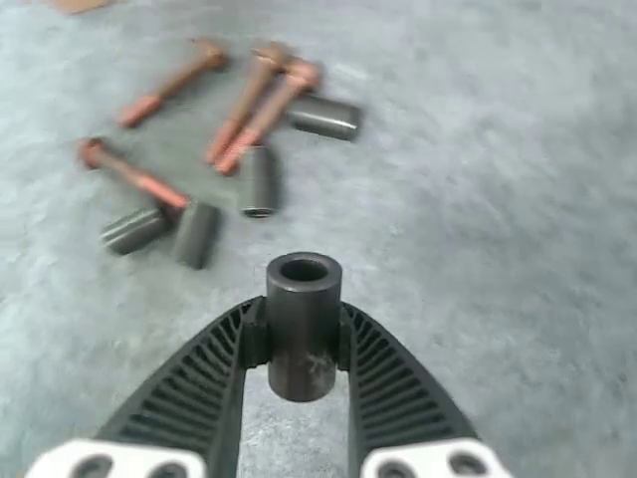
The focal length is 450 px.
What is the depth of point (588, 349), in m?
0.197
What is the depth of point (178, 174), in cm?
25.4
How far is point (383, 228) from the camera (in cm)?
22.5
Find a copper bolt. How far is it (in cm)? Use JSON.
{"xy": [304, 75], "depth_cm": 23.2}
